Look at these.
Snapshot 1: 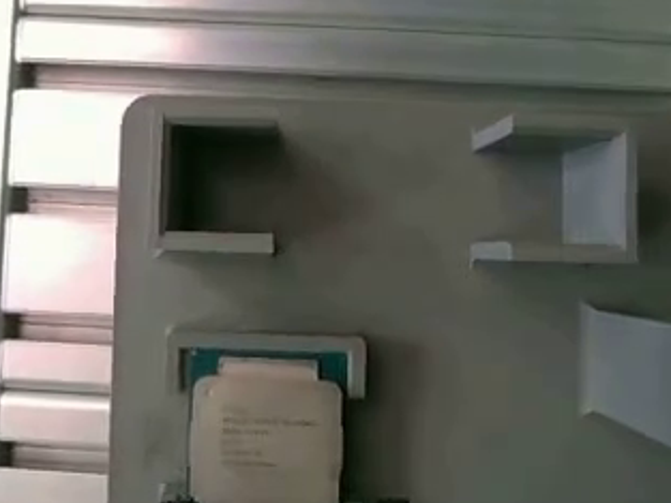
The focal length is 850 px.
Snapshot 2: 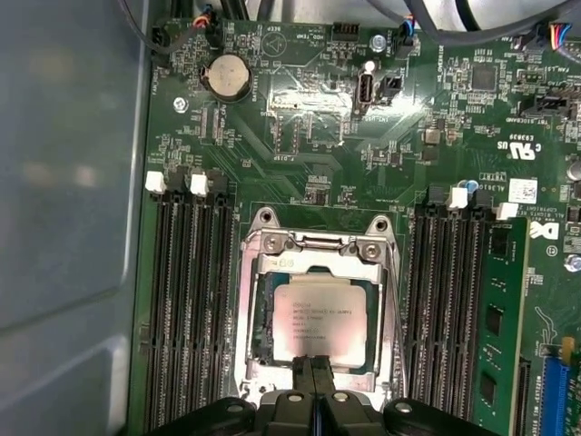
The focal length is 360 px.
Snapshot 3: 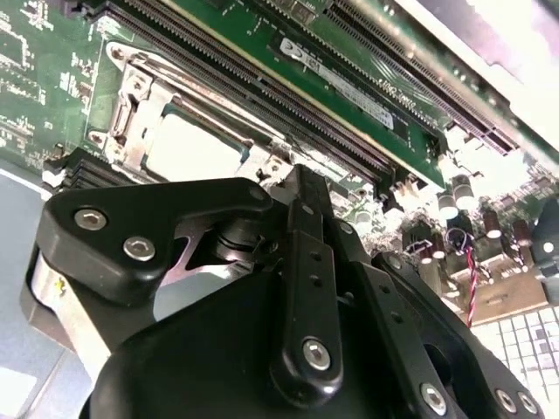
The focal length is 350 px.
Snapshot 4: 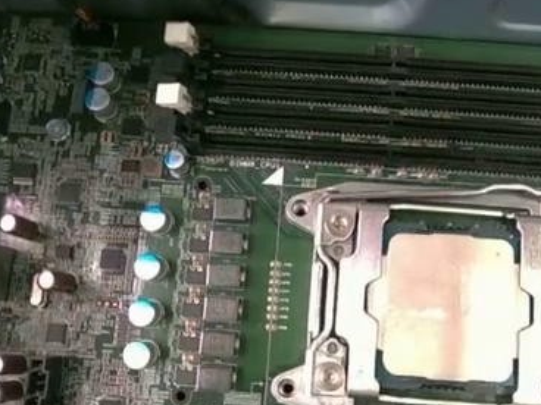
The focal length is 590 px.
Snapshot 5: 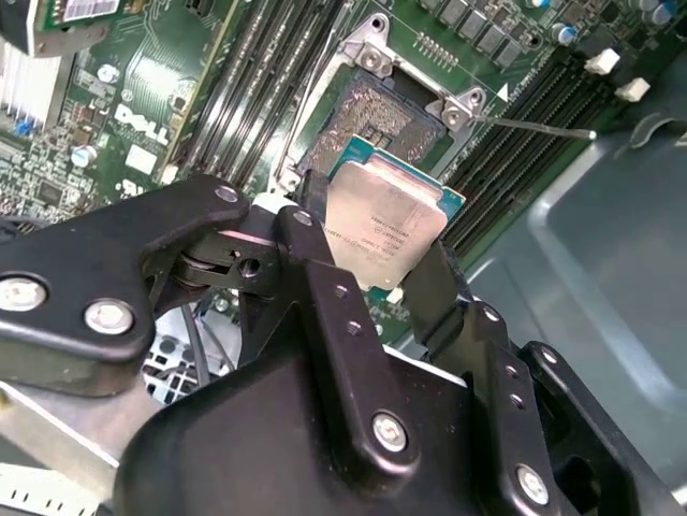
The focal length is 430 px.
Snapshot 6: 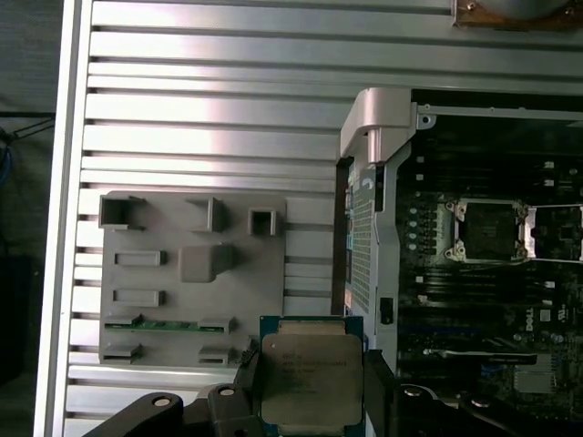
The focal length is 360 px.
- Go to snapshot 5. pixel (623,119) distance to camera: 8 inches
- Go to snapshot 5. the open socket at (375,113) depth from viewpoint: 8 inches
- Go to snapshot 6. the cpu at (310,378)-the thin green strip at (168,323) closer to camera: the cpu
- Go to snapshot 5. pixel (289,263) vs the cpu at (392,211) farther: the cpu at (392,211)
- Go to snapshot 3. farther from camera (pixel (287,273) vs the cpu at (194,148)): the cpu at (194,148)
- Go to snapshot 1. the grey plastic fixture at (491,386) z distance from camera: 10 inches
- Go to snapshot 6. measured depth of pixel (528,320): 16 inches
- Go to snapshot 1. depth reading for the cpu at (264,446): 10 inches
